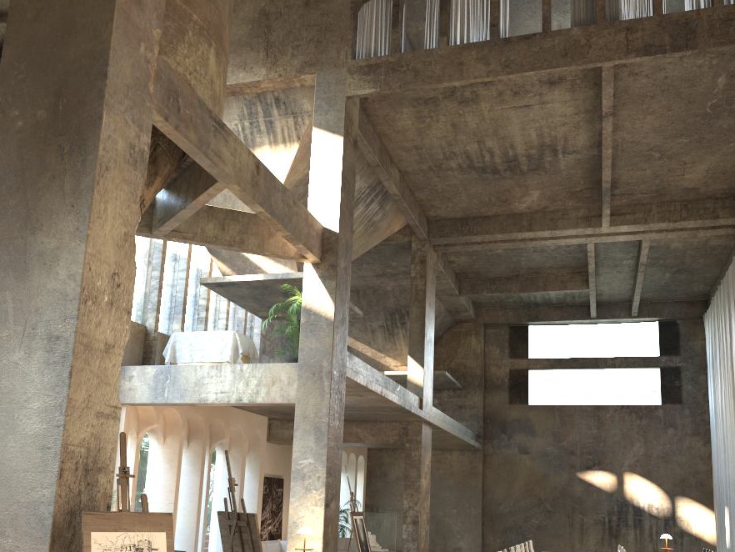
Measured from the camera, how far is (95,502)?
5340mm

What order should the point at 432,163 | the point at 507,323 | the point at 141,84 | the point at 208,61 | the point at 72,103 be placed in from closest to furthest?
1. the point at 72,103
2. the point at 141,84
3. the point at 208,61
4. the point at 432,163
5. the point at 507,323

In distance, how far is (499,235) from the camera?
1969 centimetres

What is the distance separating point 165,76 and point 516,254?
52.0ft

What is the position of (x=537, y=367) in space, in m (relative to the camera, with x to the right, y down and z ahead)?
(6.45, 3.46, 27.59)

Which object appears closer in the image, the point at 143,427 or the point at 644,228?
the point at 143,427

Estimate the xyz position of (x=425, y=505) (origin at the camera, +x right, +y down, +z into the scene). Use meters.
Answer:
(1.51, 5.97, 18.55)

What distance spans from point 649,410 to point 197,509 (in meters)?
17.3

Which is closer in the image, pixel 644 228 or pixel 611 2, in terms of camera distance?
pixel 611 2

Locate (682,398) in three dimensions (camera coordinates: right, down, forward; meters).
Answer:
(11.21, 4.37, 25.71)

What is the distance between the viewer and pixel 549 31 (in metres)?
12.7

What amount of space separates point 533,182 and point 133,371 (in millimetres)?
10150

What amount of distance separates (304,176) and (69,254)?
10149mm

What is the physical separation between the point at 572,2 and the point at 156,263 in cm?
937

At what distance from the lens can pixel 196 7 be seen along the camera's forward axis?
9.34 metres

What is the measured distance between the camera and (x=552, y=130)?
50.8 ft

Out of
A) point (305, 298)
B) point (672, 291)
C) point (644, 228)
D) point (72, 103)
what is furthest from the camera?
point (672, 291)

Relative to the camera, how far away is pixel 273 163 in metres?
15.0

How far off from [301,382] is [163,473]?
496 cm

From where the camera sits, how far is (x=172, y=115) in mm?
8461

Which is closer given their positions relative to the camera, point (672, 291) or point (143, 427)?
point (143, 427)

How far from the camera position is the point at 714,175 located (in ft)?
56.0

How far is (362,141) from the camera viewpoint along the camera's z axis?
15.1m
